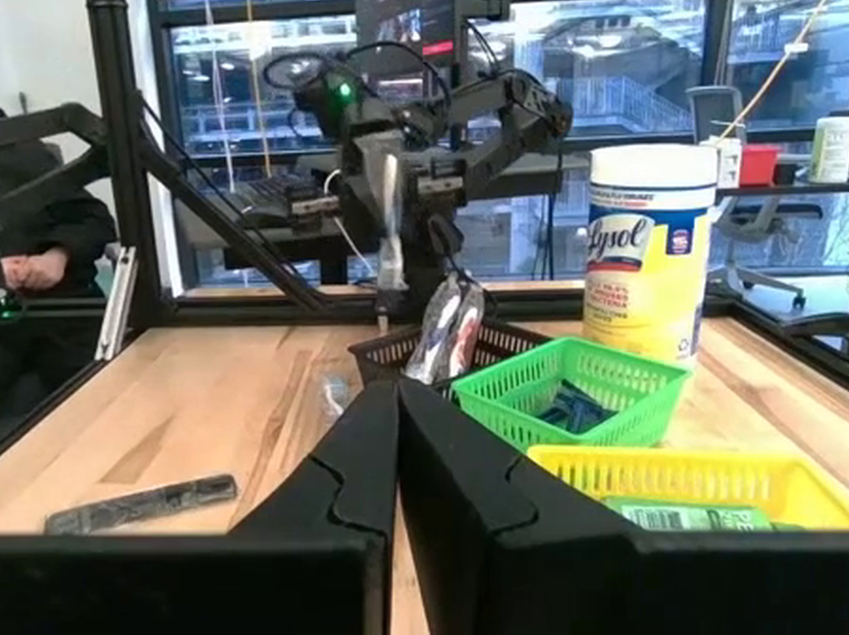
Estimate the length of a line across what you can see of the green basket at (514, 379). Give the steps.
Real span ≈ 16.6 cm
Edge pixels: (459, 398), (682, 388)
Span in the image = √((682 - 459)² + (398 - 388)²) = 223 px
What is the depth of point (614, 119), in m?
3.483
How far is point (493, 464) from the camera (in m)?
0.072
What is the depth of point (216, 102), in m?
3.559
